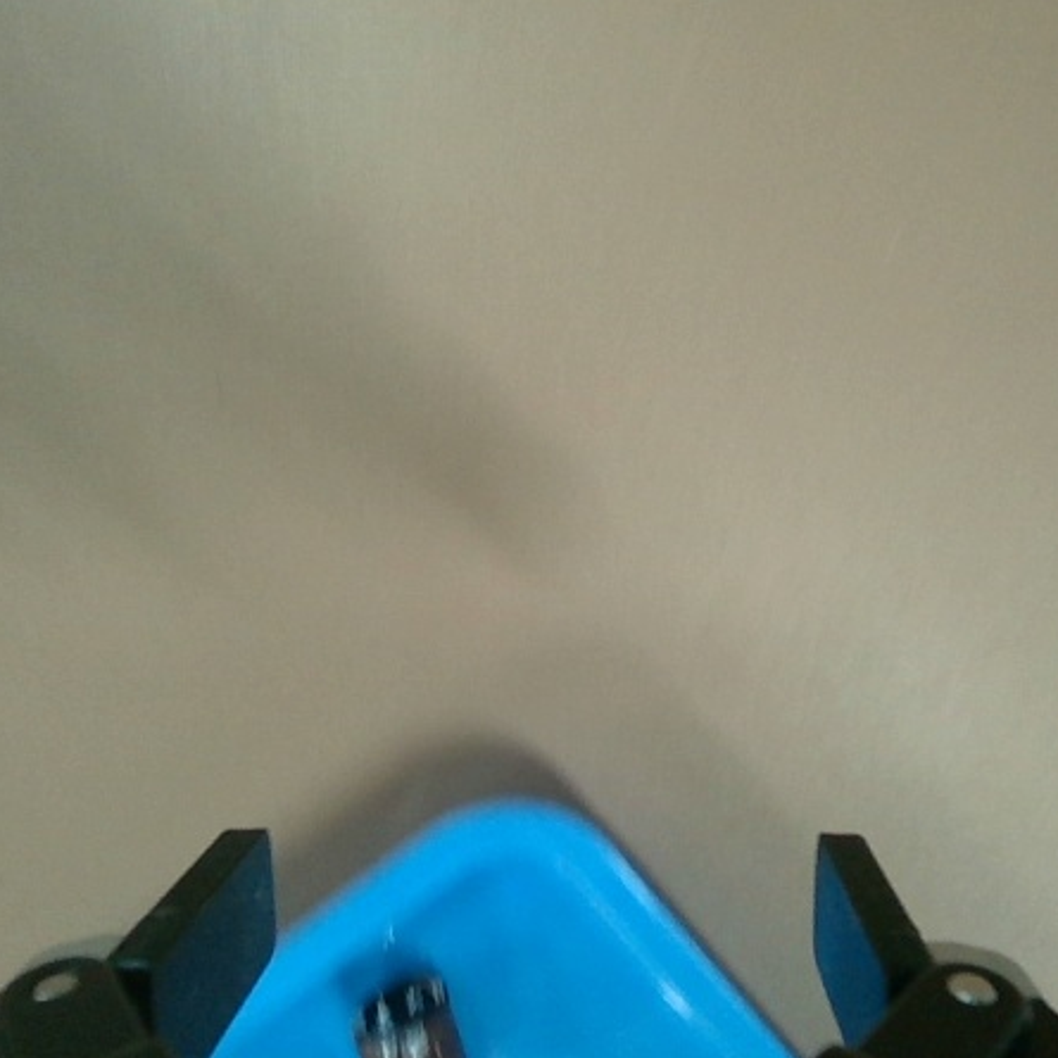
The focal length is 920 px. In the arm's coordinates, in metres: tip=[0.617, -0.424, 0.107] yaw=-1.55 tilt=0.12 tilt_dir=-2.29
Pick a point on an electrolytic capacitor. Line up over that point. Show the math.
Electrolytic capacitor: at (407, 1030)
Where the gripper would land: (535, 684)
Gap right in the picture ≈ -0.038 m
Gap up in the picture ≈ -0.087 m
Picture right, in the arm's axes = (cos(yaw), sin(yaw)) = (cos(-1.55), sin(-1.55)) = (0.021, -1.000)
Picture up, in the arm's axes = (-sin(yaw), cos(yaw)) = (1.000, 0.021)
Move = gap right × picture right + gap up × picture up = -0.038 × (0.021, -1.000) + (-0.087) × (1.000, 0.021) = (-0.088, 0.036) m
Goal = tip + move = (0.617, -0.424) + (-0.088, 0.036) = (0.529, -0.388) m
Length of the move = √((-0.088)² + 0.036²) = 0.095 m
Already lined up (within 0.02 m)? 0.095 ≥ 0.02, so no
